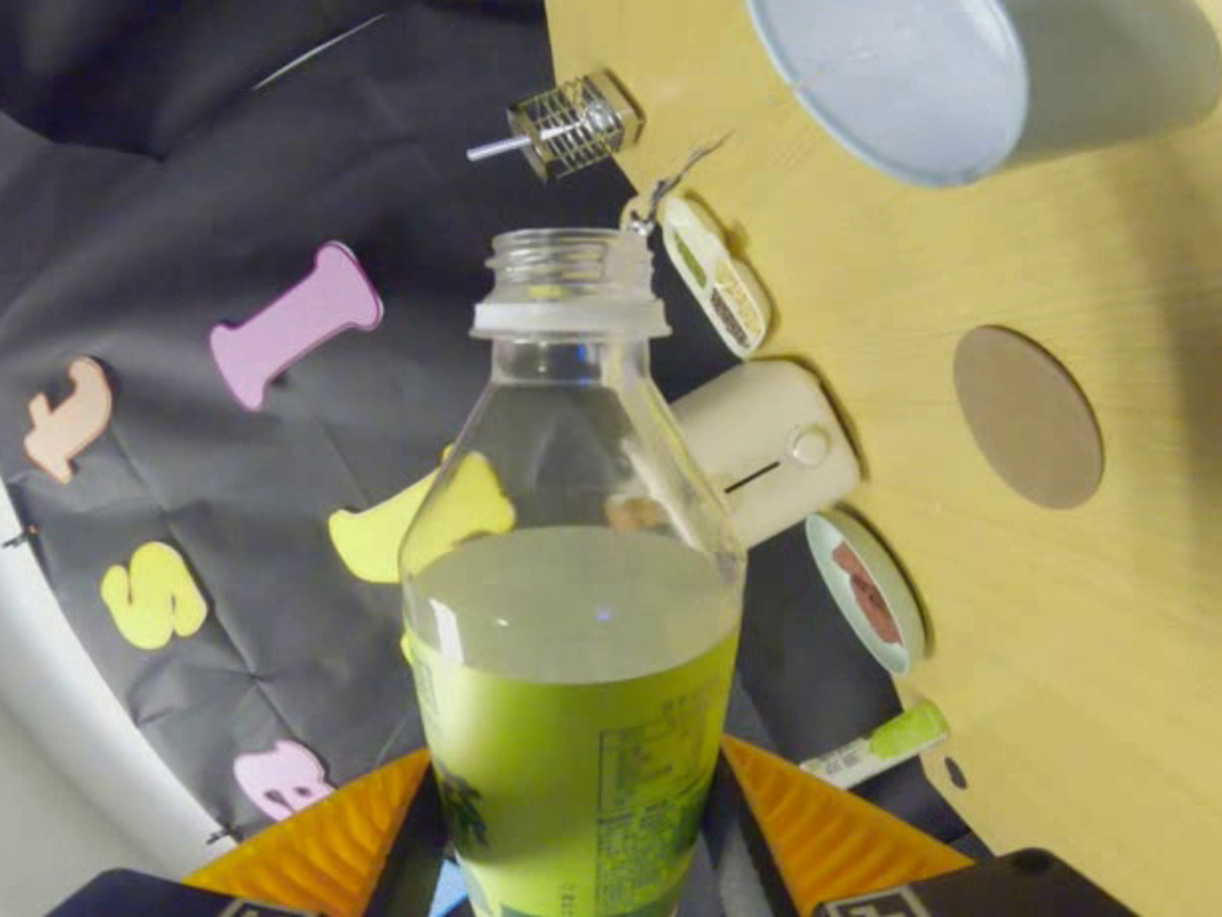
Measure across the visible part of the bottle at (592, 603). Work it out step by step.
True size ≈ 5.0 cm
Edges: (405, 603), (738, 603)
Size in pixels = 738 - 405 = 333 px
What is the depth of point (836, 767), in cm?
55.4
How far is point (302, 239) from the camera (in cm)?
78.7
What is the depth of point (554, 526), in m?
0.088
